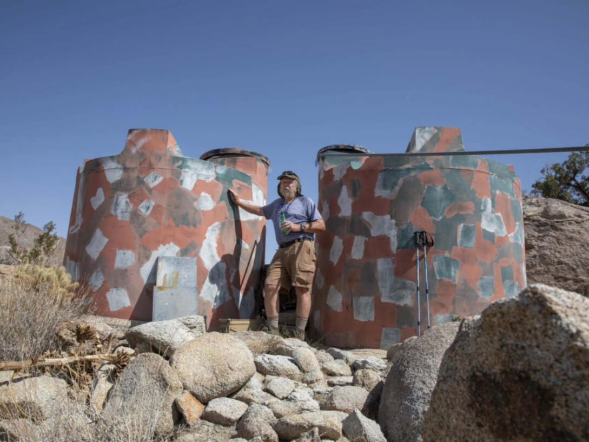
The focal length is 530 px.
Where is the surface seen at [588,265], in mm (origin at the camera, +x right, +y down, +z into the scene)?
(5242, 790, 9476)

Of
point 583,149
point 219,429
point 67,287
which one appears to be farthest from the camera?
point 67,287

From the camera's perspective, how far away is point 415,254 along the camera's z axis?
254 inches

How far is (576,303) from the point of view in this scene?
4.73ft

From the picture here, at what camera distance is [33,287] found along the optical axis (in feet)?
18.7

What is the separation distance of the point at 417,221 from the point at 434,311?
110cm

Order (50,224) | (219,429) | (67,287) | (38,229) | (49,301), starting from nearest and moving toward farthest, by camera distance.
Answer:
(219,429), (49,301), (67,287), (50,224), (38,229)

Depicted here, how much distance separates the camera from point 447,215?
6.55 meters

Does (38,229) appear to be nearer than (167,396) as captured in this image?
No

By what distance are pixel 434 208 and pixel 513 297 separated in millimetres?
5127

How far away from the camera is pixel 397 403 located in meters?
3.43

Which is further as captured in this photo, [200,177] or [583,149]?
[200,177]

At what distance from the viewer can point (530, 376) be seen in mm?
1442

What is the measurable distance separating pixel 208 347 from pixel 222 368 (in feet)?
0.86

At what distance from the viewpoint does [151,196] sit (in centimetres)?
690

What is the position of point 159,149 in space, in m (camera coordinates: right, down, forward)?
(-1.78, -0.95, 7.07)

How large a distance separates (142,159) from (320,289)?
2.92 metres

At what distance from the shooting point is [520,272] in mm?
6944

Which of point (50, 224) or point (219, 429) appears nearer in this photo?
point (219, 429)

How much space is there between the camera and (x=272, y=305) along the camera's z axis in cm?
637

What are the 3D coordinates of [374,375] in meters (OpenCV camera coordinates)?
(0.66, 1.28, 4.42)

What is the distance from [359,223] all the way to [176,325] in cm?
288

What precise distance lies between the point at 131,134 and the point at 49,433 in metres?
4.75
